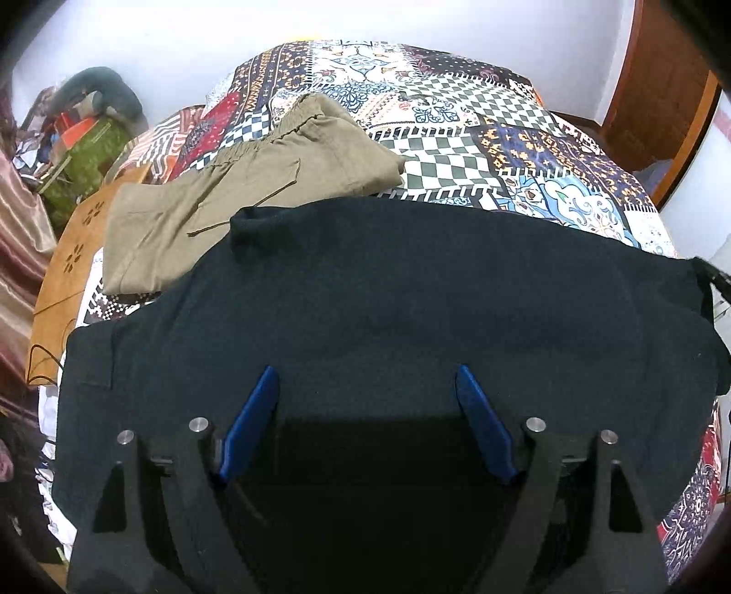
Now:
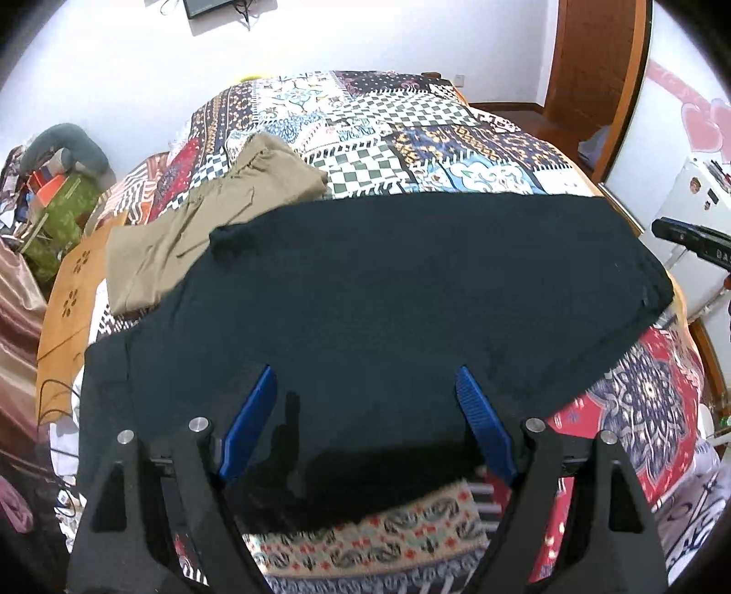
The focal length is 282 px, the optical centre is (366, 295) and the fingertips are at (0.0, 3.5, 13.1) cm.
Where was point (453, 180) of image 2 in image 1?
[548, 202]
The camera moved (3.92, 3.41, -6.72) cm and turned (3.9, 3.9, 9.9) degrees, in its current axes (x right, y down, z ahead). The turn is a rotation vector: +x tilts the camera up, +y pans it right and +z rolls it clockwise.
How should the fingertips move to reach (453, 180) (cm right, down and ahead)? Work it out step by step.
Match in image 1: (548, 202)
Lens distortion: too large to triangulate
Depth by eye ≈ 29.8 cm
Right of the camera ≈ 10.1 cm
Down from the camera ≈ -13.3 cm
From the fingertips = (right, down, depth) − fingertips = (10.1, -13.3, 29.8) − (0.0, 3.5, 13.1) = (10.1, -16.8, 16.7) cm
Between the fingers? no
